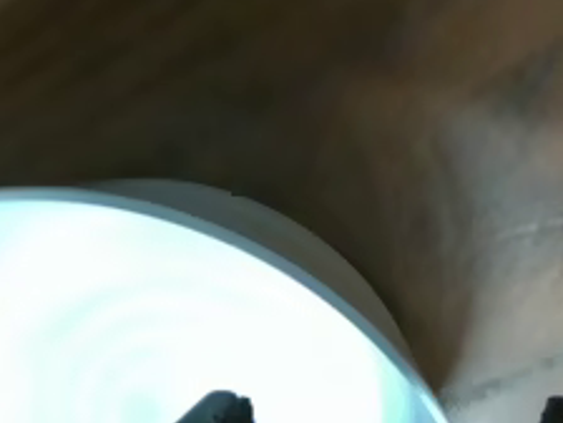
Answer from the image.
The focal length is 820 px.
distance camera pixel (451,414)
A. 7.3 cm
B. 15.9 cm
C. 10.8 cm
B. 15.9 cm
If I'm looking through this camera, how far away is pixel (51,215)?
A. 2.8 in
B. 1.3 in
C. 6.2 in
C. 6.2 in
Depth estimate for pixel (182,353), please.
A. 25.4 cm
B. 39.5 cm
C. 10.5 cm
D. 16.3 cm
D. 16.3 cm
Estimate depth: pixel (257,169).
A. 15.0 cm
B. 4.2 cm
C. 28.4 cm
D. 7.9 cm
A. 15.0 cm
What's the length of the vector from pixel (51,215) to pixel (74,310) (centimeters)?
2.0 cm
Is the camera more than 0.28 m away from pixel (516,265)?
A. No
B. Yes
A. No
